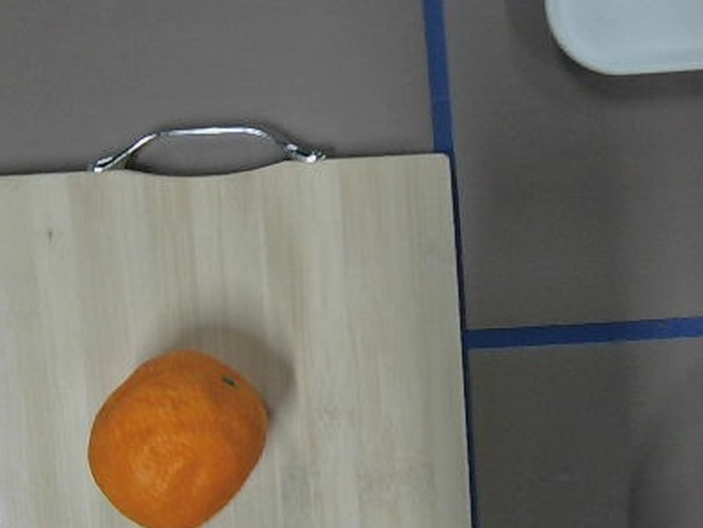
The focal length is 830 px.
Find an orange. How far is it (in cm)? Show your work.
Pixel: (179, 430)
Edges: (113, 504), (241, 376)
Size in pixels = √((241 - 113)² + (504 - 376)²) = 181 px
Real size ≈ 6.9 cm
Depth = focal length · real size / size in pixels = 830 · 6.9 / 181 = 31.6 cm
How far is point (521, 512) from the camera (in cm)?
37.9
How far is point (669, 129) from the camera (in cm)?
35.4
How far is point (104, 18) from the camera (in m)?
0.36
